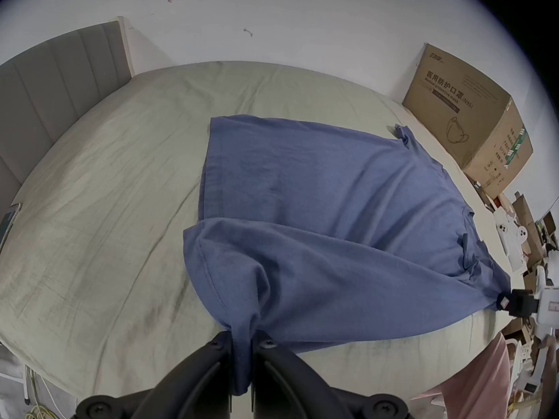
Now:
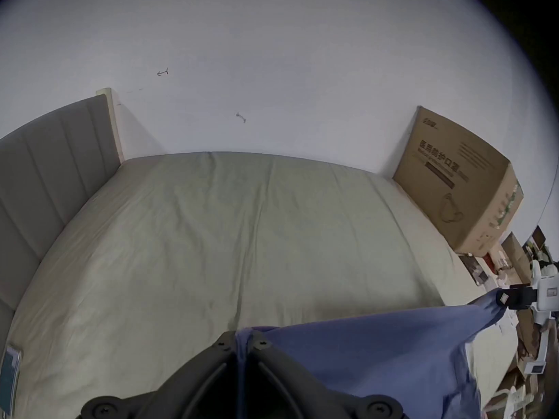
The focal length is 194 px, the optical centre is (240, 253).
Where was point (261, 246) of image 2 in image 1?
[264, 98]
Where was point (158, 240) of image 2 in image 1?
[169, 99]
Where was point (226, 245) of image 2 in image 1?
[231, 96]
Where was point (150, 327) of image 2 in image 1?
[154, 138]
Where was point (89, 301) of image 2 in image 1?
[98, 142]
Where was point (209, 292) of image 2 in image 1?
[213, 115]
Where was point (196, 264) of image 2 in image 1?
[203, 105]
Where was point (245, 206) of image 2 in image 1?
[250, 82]
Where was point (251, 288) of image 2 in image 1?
[254, 114]
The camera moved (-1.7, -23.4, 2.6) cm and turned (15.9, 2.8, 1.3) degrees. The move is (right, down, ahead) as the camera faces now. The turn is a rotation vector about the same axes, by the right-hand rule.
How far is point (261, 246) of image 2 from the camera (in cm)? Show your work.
Match in image 1: (264, 98)
Lens distortion: too large to triangulate
Estimated depth ≈ 41.7 cm
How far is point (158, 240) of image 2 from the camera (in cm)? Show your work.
Match in image 1: (169, 99)
Lens distortion: too large to triangulate
Estimated depth ≈ 41.4 cm
